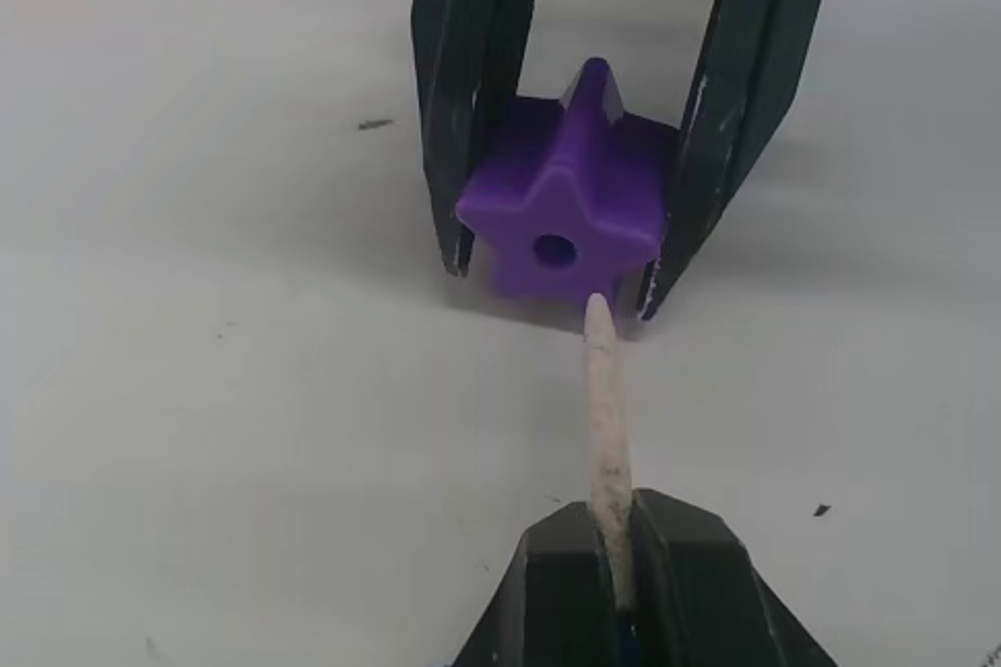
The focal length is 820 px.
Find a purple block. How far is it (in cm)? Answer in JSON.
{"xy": [566, 191], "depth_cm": 12.5}
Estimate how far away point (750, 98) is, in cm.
12.2
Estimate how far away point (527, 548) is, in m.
0.080
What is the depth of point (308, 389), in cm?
14.2
